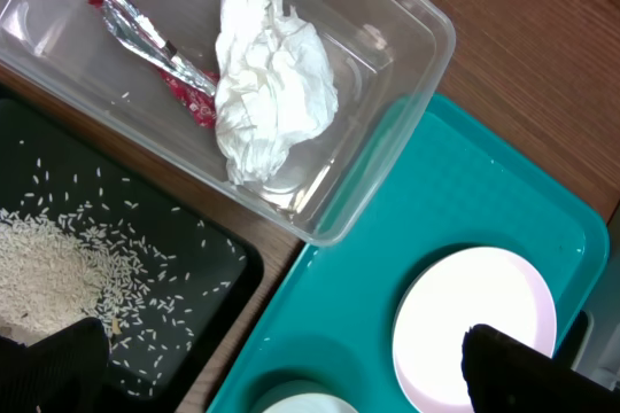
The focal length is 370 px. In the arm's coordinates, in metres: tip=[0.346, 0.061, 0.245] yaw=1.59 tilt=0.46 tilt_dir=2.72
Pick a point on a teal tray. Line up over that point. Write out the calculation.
Teal tray: at (465, 195)
Where the gripper would land: (229, 231)
Offset right in the picture ≈ 0.241 m
Offset up in the picture ≈ 0.034 m
Picture right, in the arm's axes = (cos(yaw), sin(yaw)) = (cos(1.59), sin(1.59)) = (-0.019, 1.000)
Picture up, in the arm's axes = (-sin(yaw), cos(yaw)) = (-1.000, -0.019)
Move = offset right × picture right + offset up × picture up = 0.241 × (-0.019, 1.000) + 0.034 × (-1.000, -0.019) = (-0.039, 0.240) m
Goal = tip + move = (0.346, 0.061) + (-0.039, 0.240) = (0.307, 0.301) m
Distance to move = √((-0.039)² + 0.240²) = 0.243 m
Lined up before the move (within 0.02 m)? 0.243 ≥ 0.02, so no
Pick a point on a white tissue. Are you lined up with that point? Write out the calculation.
White tissue: at (277, 92)
Where the gripper would land: (229, 231)
Offset right in the picture ≈ 0.033 m
Offset up in the picture ≈ 0.115 m
Picture right, in the arm's axes = (cos(yaw), sin(yaw)) = (cos(1.59), sin(1.59)) = (-0.019, 1.000)
Picture up, in the arm's axes = (-sin(yaw), cos(yaw)) = (-1.000, -0.019)
Move = offset right × picture right + offset up × picture up = 0.033 × (-0.019, 1.000) + 0.115 × (-1.000, -0.019) = (-0.116, 0.031) m
Goal = tip + move = (0.346, 0.061) + (-0.116, 0.031) = (0.230, 0.092) m
Distance to move = √((-0.116)² + 0.031²) = 0.120 m
Lined up (within 0.02 m)? 0.120 ≥ 0.02, so no
